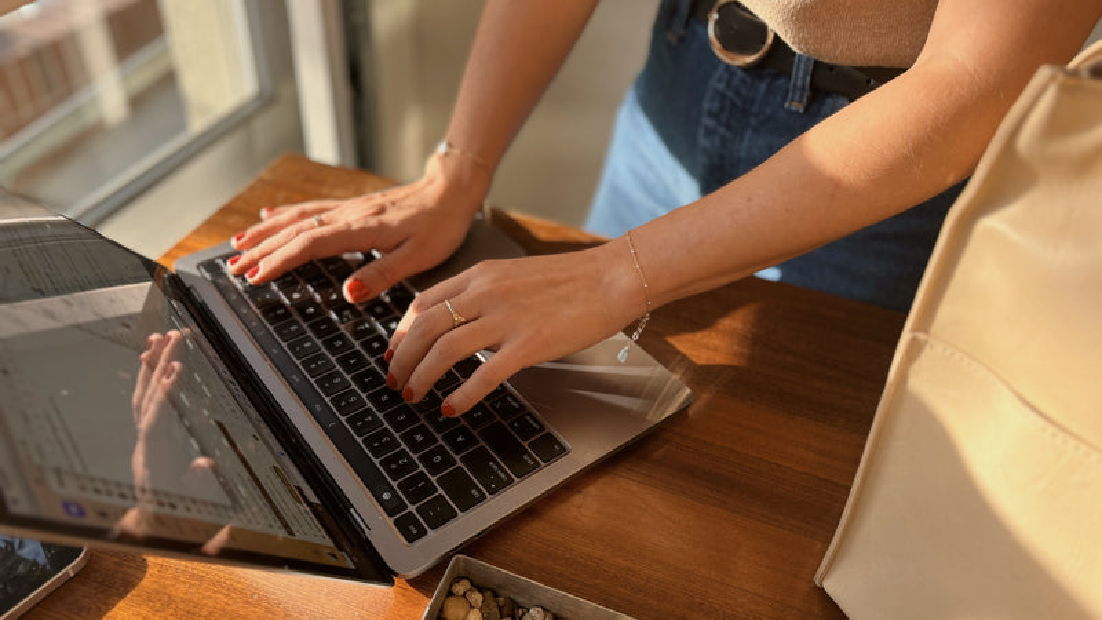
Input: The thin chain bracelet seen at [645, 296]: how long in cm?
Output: That's around 8.8 cm.
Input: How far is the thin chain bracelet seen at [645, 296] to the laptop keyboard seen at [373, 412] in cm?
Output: roughly 19.2 cm
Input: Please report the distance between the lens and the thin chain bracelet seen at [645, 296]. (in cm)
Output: About 65.2 cm from the camera.
